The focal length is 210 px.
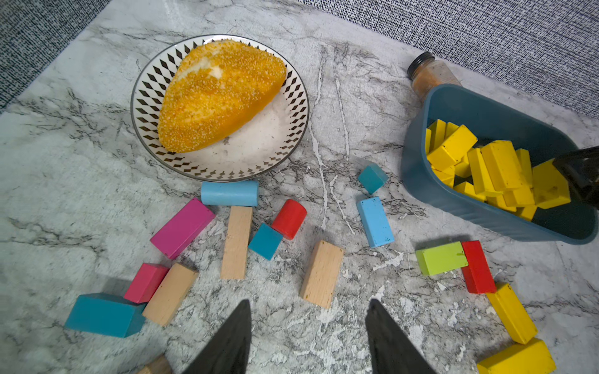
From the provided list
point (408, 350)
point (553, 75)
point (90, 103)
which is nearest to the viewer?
point (408, 350)

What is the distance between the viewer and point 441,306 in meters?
0.26

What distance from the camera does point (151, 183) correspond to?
0.25 m

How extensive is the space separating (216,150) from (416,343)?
319 millimetres

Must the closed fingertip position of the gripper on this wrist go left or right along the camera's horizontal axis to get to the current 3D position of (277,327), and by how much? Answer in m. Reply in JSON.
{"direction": "left", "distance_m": 0.030}

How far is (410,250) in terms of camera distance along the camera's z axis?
0.891 feet

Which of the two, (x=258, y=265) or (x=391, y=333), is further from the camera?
(x=258, y=265)

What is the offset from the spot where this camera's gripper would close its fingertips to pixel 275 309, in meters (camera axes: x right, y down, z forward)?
(-0.033, 0.070, 0.131)

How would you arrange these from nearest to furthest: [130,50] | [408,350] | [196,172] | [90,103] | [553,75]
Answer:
[408,350] → [196,172] → [90,103] → [130,50] → [553,75]

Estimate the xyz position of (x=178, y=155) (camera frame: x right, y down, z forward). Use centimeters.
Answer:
(-14.8, -3.8, 24.2)

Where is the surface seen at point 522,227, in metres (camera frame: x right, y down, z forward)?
(0.257, 0.042, 0.249)

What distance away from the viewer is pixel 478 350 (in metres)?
0.25

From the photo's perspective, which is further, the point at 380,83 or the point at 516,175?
the point at 380,83

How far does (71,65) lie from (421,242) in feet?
1.68

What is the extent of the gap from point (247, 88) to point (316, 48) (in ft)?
0.64

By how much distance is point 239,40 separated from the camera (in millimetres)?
283

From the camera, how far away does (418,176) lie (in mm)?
256

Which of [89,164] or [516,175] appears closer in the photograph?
[89,164]

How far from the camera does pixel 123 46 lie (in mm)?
297

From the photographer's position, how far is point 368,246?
26.4cm

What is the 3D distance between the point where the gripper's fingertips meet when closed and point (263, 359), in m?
0.17

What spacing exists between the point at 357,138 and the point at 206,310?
0.28 meters

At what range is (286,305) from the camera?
229 mm

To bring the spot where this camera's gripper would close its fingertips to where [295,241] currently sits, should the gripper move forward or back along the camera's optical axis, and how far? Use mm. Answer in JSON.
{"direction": "forward", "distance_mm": 157}

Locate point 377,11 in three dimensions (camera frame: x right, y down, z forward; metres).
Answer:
(0.136, -0.318, 0.397)

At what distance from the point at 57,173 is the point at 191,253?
172 mm

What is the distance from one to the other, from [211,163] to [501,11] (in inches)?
20.63
